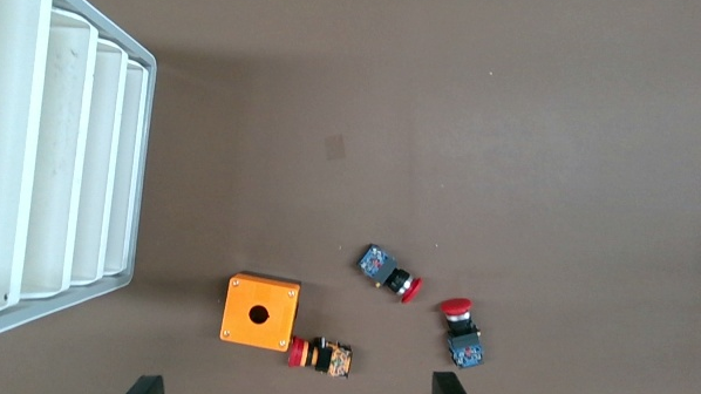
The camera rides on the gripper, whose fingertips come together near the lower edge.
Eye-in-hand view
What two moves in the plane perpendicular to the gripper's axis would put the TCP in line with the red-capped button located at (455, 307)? 6.3 in to the right, 3.4 in down.
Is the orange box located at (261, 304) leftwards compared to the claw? Yes.
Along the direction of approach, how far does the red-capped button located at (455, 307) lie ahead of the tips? 14.8 in.
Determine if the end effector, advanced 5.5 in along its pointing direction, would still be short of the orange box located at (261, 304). Yes.
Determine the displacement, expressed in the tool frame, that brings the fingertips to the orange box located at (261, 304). 2.6 in to the left, 2.8 in down, 13.5 in forward.
